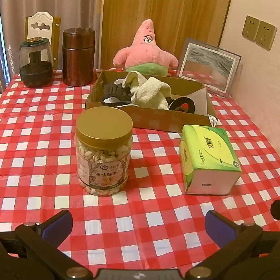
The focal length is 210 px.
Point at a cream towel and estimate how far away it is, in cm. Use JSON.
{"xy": [150, 91], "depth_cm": 49.6}
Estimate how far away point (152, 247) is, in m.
0.326
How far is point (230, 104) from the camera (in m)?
0.702
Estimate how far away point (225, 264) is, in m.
0.062
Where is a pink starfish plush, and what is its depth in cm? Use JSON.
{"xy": [146, 48], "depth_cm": 64.4}
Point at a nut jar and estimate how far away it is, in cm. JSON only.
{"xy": [104, 150], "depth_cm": 31.7}
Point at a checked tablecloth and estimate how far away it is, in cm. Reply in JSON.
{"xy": [31, 157], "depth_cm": 43.1}
